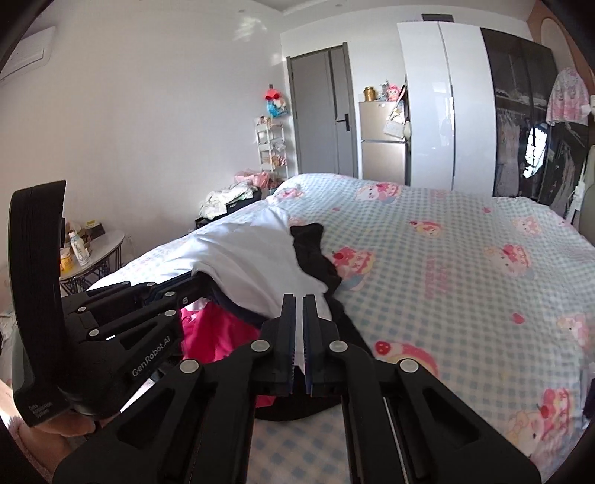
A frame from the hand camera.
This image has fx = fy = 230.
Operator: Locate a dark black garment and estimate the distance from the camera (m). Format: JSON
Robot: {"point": [316, 257], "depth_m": 0.51}
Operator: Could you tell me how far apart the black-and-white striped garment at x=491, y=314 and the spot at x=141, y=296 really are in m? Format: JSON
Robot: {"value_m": null}
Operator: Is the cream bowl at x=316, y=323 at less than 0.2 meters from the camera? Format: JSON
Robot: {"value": null}
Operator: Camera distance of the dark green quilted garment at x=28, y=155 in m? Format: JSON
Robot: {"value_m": null}
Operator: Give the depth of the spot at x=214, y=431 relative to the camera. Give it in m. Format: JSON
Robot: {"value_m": 0.04}
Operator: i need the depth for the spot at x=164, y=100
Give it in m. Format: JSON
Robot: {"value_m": 1.50}
